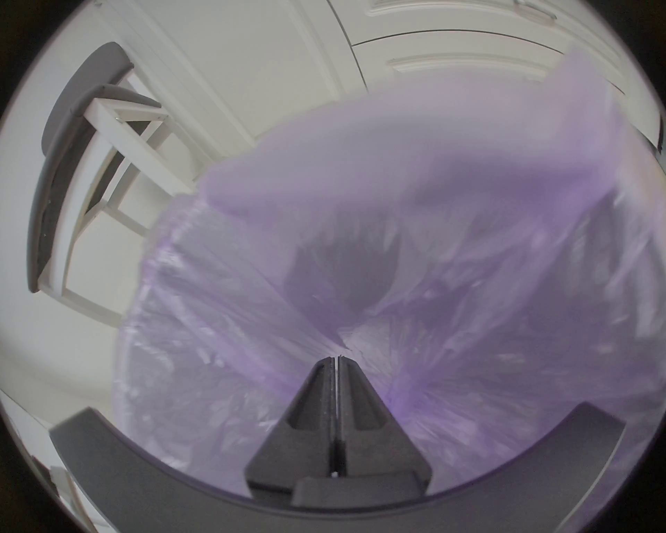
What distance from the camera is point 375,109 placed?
0.31m
